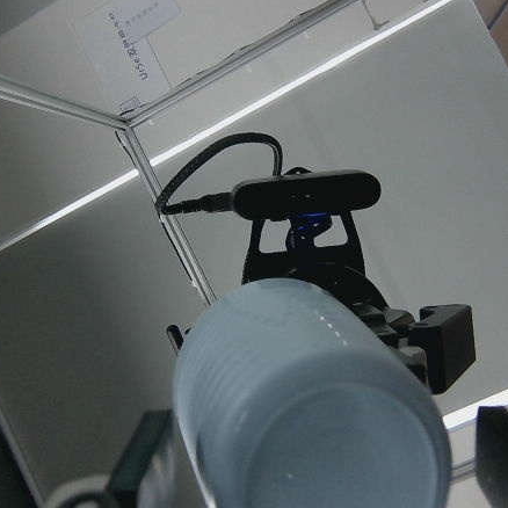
### Horizontal and vertical move so the jaws point at the cup at pixel x=298, y=409? Tell me briefly.
0.8cm left and 1.7cm up to line up with the cup at pixel x=298, y=409.

